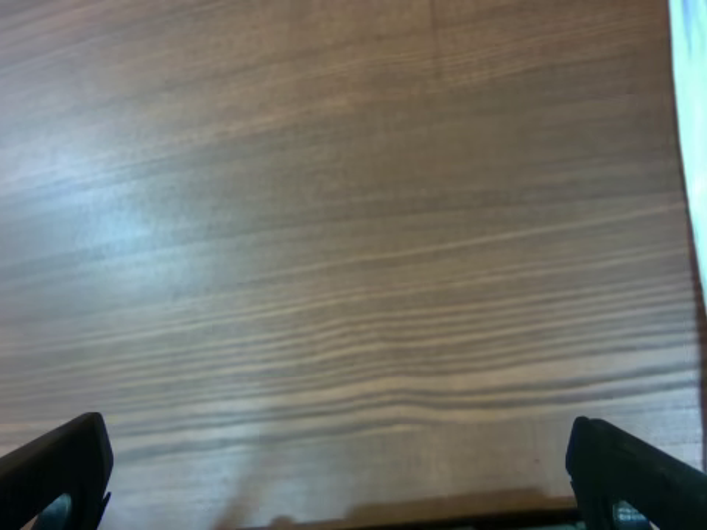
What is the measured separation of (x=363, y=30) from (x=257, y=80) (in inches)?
3.73

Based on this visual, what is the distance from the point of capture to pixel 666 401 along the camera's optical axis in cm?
36.7

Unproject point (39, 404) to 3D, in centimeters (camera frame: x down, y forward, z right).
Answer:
(13.3, 45.0, -30.0)

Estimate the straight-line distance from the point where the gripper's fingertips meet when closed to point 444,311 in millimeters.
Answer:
301

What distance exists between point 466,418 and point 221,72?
1.151ft

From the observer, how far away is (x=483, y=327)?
1.256ft

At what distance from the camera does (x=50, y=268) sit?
43.5 cm

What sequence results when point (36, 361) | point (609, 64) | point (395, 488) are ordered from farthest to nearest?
point (36, 361), point (395, 488), point (609, 64)

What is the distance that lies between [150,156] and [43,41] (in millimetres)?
145

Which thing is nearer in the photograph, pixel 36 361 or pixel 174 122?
pixel 174 122

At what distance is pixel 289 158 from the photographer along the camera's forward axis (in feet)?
1.294

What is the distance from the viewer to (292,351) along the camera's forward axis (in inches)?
16.06

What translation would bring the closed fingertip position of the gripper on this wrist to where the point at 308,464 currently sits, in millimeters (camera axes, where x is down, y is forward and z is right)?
(139, 320, -38)

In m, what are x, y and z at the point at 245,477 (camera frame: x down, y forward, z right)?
(0.190, 0.424, -0.097)

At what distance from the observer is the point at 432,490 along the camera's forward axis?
0.400 meters

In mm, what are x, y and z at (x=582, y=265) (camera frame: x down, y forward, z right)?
(1, 368, 176)

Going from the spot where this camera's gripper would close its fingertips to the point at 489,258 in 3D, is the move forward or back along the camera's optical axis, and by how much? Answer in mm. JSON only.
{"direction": "forward", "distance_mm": 283}

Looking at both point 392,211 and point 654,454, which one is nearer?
point 654,454

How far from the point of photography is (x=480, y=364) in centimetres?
38.6

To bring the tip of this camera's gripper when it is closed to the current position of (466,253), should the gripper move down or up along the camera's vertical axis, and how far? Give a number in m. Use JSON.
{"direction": "up", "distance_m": 0.043}

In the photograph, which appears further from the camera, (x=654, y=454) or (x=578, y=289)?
(x=578, y=289)

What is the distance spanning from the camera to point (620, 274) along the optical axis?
0.365 metres

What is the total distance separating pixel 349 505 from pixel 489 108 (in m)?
0.350

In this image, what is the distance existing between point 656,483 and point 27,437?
21.42 inches

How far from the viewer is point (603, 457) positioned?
0.275 feet

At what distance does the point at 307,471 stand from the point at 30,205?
1.145 ft

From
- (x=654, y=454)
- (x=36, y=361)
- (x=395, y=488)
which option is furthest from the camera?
(x=36, y=361)
